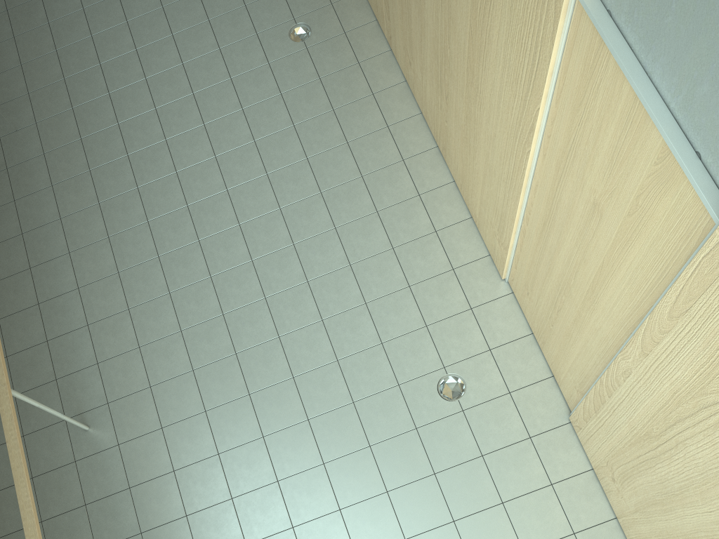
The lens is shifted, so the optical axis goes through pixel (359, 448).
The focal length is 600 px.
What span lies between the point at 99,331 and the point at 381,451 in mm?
2258

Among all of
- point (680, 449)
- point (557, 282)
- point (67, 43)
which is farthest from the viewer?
point (67, 43)

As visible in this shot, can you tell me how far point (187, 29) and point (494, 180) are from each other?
3.22 metres

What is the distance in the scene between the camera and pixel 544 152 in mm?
2799

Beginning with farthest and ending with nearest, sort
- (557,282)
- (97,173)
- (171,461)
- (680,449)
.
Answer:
(97,173) → (171,461) → (557,282) → (680,449)

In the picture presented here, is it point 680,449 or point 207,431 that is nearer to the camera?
point 680,449

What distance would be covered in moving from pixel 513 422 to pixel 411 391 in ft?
2.24

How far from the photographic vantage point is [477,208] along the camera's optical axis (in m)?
3.99

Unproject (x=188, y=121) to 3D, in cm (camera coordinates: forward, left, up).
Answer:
(468, 134, 257)

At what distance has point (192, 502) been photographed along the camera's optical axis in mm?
3941

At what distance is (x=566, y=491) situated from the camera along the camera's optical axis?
367cm

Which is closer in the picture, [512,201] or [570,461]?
[512,201]

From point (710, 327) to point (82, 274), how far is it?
417 centimetres

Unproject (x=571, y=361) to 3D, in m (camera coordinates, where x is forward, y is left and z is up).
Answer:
(3.45, -1.22, 0.50)

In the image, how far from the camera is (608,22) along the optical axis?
2.03 metres

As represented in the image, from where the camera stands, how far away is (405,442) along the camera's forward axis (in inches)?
152

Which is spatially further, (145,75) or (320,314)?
(145,75)

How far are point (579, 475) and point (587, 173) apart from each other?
182 centimetres

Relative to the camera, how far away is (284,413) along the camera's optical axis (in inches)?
158

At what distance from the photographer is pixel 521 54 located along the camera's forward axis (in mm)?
2596

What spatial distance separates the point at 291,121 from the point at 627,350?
3.30 metres

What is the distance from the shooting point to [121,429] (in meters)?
4.13

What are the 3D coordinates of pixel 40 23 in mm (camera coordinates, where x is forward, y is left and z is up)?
(5117, 2738, 3643)
